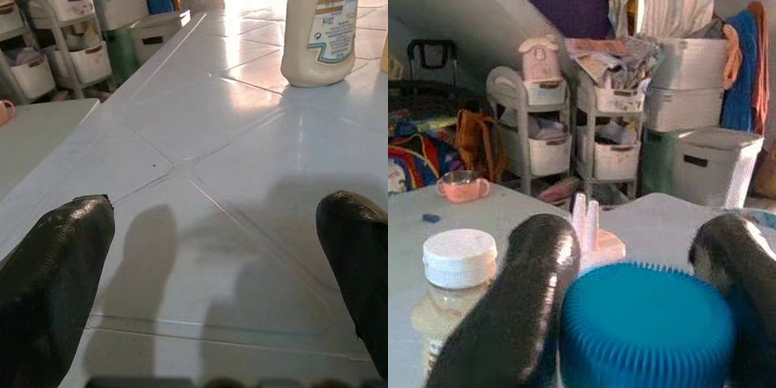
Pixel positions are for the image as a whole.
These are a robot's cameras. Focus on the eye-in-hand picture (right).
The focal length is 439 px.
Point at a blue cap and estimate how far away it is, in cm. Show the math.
Position in the image: (646, 344)
Endpoints: (560, 335), (729, 363)
Size in pixels = sqrt((729 - 560)^2 + (363 - 335)^2) = 171 px
Actual size: about 2.8 cm
Distance from the camera = focal length * actual size / size in pixels = 439 * 2.8 / 171 = 7.2 cm
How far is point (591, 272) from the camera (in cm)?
8.5
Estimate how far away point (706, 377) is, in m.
0.067
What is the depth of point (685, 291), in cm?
7.8
